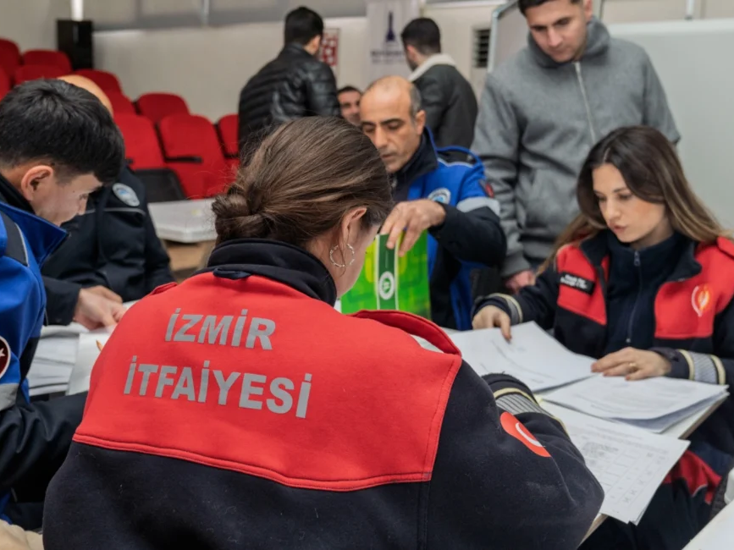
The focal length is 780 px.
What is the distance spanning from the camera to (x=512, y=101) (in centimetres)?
240

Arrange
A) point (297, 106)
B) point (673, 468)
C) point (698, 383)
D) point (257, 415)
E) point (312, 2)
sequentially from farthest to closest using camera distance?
point (312, 2) → point (297, 106) → point (698, 383) → point (673, 468) → point (257, 415)

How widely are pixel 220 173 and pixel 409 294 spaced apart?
2.25 ft

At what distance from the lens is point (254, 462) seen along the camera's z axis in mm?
718

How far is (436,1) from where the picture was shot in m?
6.12

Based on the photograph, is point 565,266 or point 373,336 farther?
point 565,266

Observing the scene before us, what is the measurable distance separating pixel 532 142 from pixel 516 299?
0.67 metres

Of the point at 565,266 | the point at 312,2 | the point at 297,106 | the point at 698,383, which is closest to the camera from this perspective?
the point at 698,383

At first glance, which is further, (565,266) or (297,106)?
(297,106)

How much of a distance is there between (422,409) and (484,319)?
44.6 inches

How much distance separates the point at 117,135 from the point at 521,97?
4.58 feet

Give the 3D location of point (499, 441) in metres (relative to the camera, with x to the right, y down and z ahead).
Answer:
(0.13, 0.17, 0.78)

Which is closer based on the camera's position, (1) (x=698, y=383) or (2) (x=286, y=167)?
(2) (x=286, y=167)

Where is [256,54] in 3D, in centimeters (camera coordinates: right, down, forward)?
(-104, -206, 724)

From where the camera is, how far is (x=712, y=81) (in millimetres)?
2655

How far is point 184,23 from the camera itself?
7.72 m

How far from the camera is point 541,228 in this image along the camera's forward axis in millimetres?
2395

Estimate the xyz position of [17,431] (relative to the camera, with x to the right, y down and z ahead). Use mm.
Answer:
(-494, 222, 1081)

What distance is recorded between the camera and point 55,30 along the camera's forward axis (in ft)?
27.0

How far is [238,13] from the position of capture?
24.1 feet

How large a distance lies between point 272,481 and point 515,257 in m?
1.72

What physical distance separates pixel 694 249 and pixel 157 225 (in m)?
1.98

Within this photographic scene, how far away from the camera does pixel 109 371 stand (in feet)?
2.71
